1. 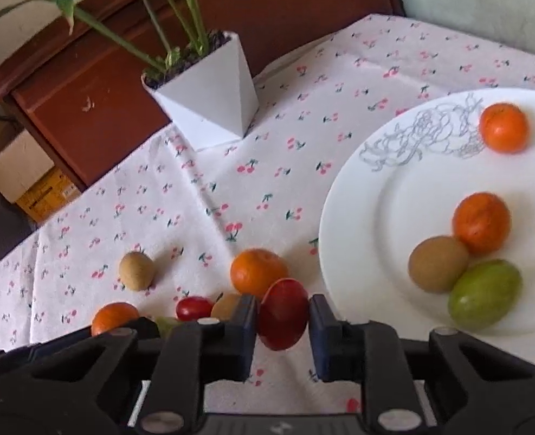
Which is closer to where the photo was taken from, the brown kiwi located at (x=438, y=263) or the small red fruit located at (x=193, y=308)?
brown kiwi
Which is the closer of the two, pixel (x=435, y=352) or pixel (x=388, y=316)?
pixel (x=435, y=352)
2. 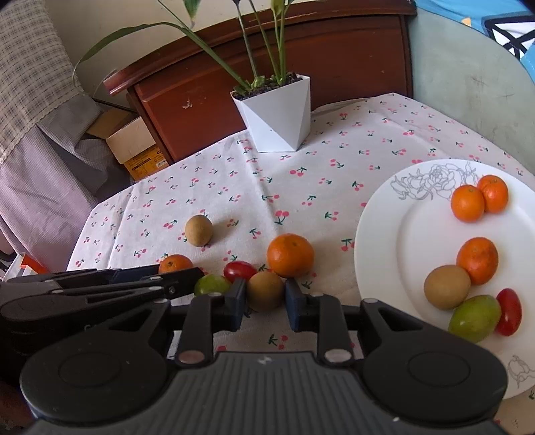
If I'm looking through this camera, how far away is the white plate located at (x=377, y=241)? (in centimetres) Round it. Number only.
16
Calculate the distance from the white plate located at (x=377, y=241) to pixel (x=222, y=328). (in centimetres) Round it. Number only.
12
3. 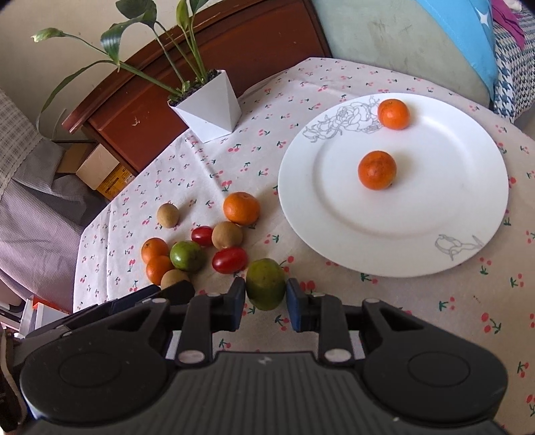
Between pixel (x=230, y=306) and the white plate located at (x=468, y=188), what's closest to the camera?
pixel (x=230, y=306)
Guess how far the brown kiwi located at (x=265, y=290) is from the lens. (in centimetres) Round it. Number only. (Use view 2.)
15
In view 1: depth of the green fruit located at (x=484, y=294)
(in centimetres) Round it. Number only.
15
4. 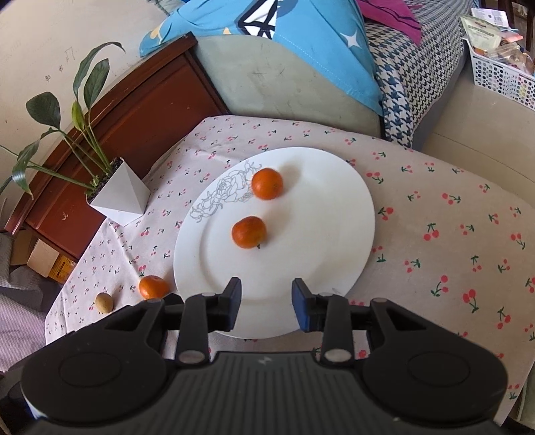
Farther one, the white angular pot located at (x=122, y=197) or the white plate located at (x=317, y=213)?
white angular pot
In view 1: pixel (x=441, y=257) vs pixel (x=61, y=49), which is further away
pixel (x=61, y=49)
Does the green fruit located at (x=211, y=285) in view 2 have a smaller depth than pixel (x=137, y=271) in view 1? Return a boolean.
True
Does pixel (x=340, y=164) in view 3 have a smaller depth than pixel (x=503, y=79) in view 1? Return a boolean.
True
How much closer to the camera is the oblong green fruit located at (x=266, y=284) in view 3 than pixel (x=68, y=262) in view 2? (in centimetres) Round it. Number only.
32
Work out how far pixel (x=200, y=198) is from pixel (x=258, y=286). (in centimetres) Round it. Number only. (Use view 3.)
18
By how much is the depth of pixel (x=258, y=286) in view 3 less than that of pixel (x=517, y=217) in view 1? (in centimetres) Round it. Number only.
5
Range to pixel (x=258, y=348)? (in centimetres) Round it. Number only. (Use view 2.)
15
